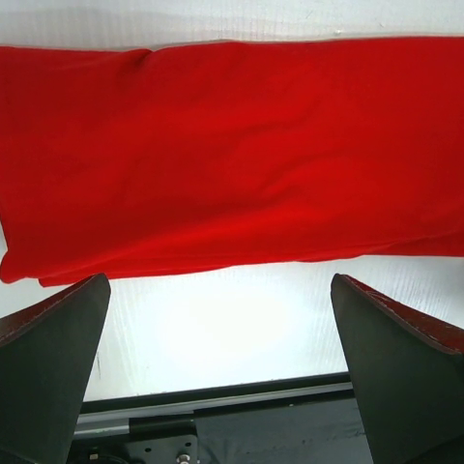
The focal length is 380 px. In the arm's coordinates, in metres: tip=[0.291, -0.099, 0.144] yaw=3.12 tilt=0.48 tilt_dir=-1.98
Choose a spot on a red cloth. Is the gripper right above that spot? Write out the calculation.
Red cloth: at (191, 159)
Spot straight below the gripper: (186, 188)
Offset right in the image: about 0.005 m
Offset up in the image: about 0.019 m
Image right, in the arm's axes = (cos(yaw), sin(yaw)) = (cos(3.12), sin(3.12)) = (-1.000, 0.022)
Image up, in the arm's axes = (-sin(yaw), cos(yaw)) = (-0.022, -1.000)
Move = offset right * image right + offset up * image up = 0.005 * (-1.000, 0.022) + 0.019 * (-0.022, -1.000) = (-0.005, -0.019) m
Goal = tip + move = (0.291, -0.099) + (-0.005, -0.019) = (0.286, -0.118) m
Distance to move = sqrt((-0.005)^2 + (-0.019)^2) = 0.01965 m
Lined up (within 0.02 m)? 0.01965 < 0.02, so yes
